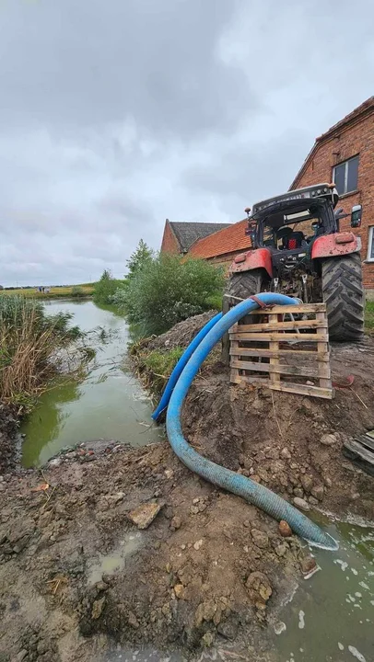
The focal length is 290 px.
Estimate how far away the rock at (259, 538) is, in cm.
192.1
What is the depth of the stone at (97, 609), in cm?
163.3
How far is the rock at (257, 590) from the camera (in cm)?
166.3
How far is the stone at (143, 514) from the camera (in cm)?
223.0
